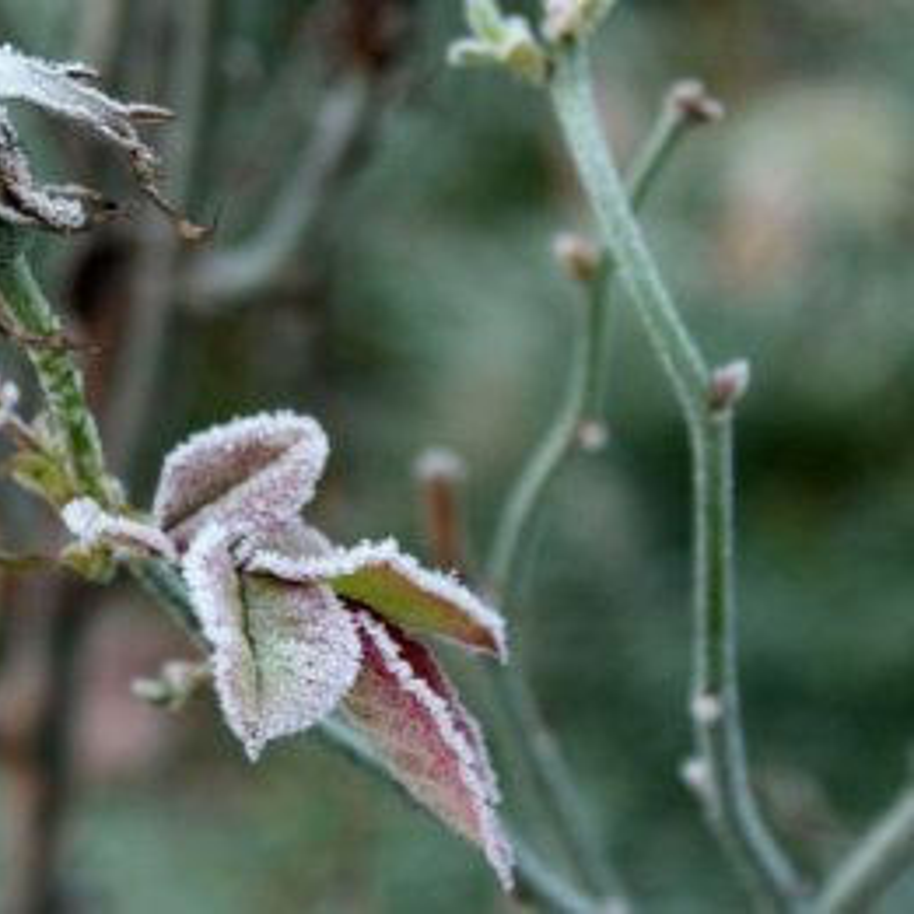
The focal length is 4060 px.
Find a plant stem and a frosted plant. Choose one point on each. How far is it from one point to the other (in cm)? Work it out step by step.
Plant stem: pixel (705, 492), depth: about 43.0 cm
Frosted plant: pixel (208, 492), depth: about 39.4 cm
Offset across the image: about 5.4 cm
Depth offset = 43.0 - 39.4 = 3.6 cm
Total distance = sqrt(offset across the image^2 + depth offset^2) = sqrt(5.4^2 + 3.6^2) = 6.5 cm
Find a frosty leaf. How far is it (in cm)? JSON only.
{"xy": [428, 737], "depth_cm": 37.5}
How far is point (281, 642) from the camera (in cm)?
37.0
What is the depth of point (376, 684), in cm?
37.9
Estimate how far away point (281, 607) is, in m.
0.375
